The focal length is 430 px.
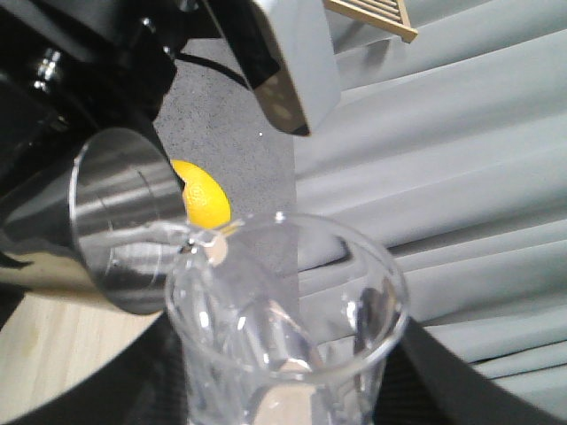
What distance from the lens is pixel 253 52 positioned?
0.14 metres

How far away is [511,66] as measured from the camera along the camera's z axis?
717mm

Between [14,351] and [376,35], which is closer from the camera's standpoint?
[14,351]

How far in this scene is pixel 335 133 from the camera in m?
0.82

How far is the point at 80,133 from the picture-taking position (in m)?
0.13

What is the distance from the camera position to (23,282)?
0.490 ft

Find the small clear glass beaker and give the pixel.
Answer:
[283,328]

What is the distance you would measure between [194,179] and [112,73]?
0.23 m

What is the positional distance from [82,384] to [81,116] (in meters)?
0.08

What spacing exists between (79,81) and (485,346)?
1.829 feet

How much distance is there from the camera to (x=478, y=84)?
73.0 cm

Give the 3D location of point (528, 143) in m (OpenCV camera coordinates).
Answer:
(0.381, -0.093, 0.690)

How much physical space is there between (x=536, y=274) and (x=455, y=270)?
0.315 feet

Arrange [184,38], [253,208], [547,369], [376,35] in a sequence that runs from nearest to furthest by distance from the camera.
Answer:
[184,38], [547,369], [253,208], [376,35]

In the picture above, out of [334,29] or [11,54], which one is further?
[334,29]

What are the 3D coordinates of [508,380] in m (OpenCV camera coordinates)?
(0.260, 0.208, 0.513)

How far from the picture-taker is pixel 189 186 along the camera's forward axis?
34.2 centimetres

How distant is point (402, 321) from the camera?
9.4cm
